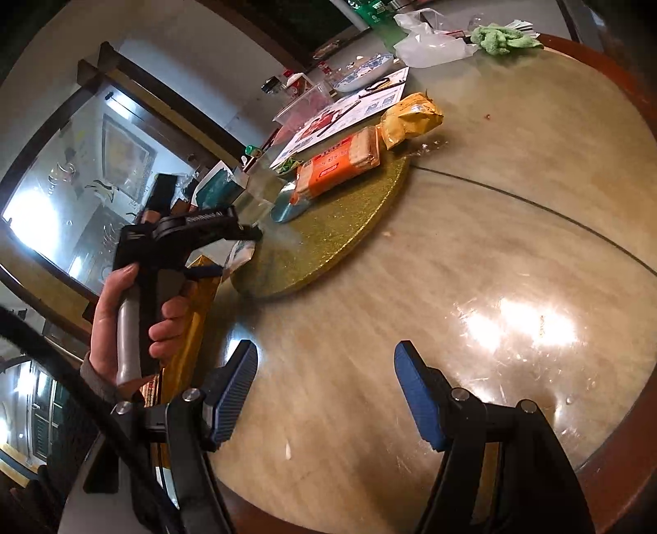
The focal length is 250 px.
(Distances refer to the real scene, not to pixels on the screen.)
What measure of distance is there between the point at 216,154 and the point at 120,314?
176.8 cm

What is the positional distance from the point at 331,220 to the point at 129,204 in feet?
14.142

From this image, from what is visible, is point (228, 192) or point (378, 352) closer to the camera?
point (378, 352)

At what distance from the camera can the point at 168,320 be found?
7.52 inches

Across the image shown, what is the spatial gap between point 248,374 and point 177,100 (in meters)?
2.068

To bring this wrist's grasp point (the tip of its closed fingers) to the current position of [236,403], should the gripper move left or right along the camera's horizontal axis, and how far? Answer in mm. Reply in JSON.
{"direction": "left", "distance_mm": 36}

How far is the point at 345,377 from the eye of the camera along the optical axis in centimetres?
17.4

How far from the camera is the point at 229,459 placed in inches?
7.91

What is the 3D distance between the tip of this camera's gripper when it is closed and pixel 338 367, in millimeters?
62

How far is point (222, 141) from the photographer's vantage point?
5.134 feet

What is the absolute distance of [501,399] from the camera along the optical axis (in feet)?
0.321

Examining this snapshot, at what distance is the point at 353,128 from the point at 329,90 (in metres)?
0.271

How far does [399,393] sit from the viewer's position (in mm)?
141

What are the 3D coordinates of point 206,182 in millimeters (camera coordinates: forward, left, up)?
(542, 294, 233)

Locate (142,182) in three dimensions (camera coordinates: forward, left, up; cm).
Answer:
(255.4, 246.7, 128.4)

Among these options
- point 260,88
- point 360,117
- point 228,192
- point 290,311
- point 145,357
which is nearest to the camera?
point 145,357

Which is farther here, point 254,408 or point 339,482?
point 254,408

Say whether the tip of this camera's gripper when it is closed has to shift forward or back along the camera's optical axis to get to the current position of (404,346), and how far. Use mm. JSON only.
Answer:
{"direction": "back", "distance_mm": 21}

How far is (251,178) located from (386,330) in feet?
2.192

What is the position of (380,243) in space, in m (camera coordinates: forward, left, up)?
(0.217, -0.048, 0.030)

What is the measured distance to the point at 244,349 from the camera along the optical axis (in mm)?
106

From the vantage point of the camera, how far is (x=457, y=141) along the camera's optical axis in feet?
0.685

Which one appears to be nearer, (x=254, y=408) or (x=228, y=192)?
(x=254, y=408)

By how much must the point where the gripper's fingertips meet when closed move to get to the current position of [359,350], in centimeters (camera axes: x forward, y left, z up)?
(4.9, -2.3, -1.6)

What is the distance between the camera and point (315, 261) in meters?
0.237

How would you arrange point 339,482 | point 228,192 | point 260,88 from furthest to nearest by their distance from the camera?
point 260,88 > point 228,192 > point 339,482

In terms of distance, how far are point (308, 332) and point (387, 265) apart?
0.091m
